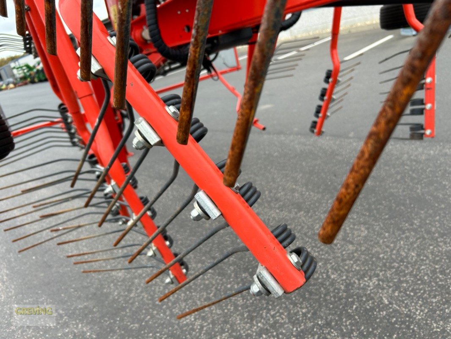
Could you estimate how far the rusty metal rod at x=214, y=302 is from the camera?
4.6 feet.

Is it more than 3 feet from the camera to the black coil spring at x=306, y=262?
Yes.

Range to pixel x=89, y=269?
7.1 feet.

